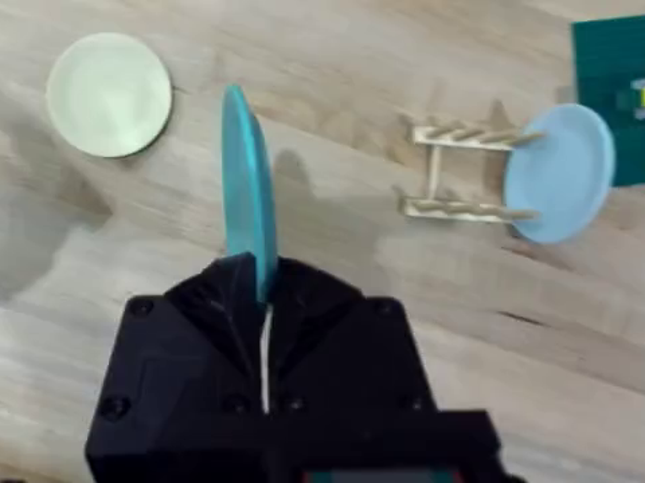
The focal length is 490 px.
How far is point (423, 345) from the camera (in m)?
0.47
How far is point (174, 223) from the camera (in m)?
0.47
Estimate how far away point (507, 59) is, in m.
0.47
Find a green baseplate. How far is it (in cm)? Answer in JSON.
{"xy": [620, 44], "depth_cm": 46.5}
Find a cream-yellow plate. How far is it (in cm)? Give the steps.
Position in the image: (109, 94)
Edges: (46, 95), (171, 95)
Size in the image = 171 − 46 = 125 px
Physical size ≈ 11.6 cm
Depth = focal length × physical size / size in the image = 490 × 11.6 / 125 = 45.5 cm
